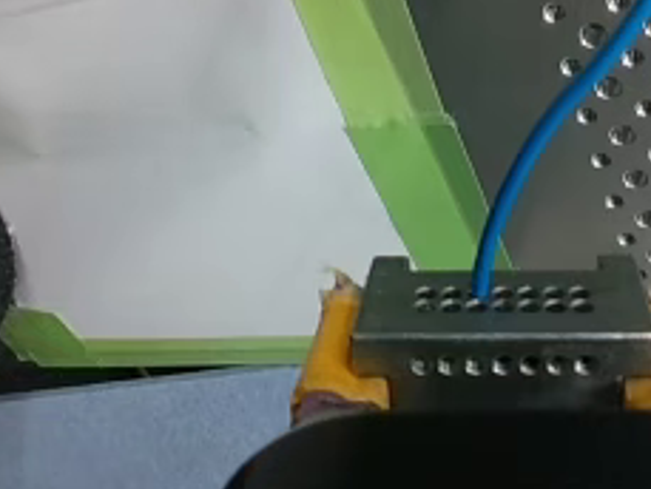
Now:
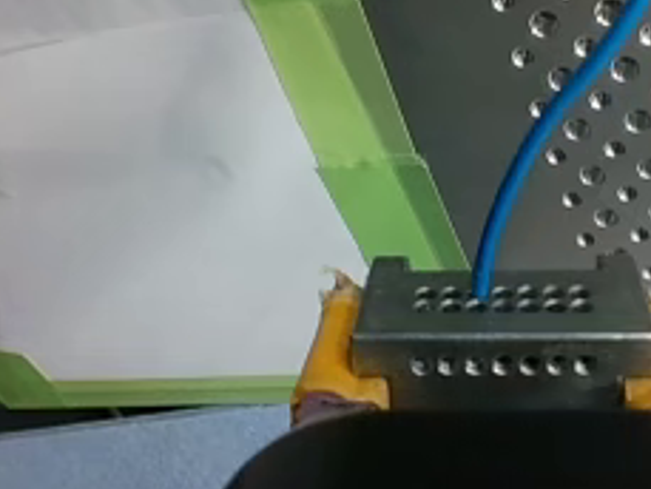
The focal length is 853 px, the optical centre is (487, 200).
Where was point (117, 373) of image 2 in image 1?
[147, 333]
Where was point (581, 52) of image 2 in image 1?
[613, 8]
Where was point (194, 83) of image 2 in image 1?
[223, 41]
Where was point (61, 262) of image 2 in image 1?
[91, 222]
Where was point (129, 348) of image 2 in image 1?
[158, 308]
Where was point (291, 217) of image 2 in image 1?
[318, 177]
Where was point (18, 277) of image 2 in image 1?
[49, 236]
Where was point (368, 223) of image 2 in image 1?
[395, 183]
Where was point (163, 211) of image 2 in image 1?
[192, 171]
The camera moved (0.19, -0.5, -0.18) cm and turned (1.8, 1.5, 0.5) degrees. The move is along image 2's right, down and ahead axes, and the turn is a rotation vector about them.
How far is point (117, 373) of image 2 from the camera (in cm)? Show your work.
Match in image 1: (147, 333)
Lens distortion: small
Corrected for the turn = (147, 333) rotated by (-1.8, -1.5, -0.5) degrees = (120, 365)
Shift in y = 365 - 373 = -8 px, too small to triangulate
Depth by eye ≈ 46.4 cm
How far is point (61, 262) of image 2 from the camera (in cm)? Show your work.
Match in image 1: (91, 222)
Lens distortion: small
Corrected for the turn = (91, 222) rotated by (-1.8, -1.5, -0.5) degrees = (63, 253)
Shift in y = 253 - 262 = -9 px, too small to triangulate
Depth by eye ≈ 40.5 cm
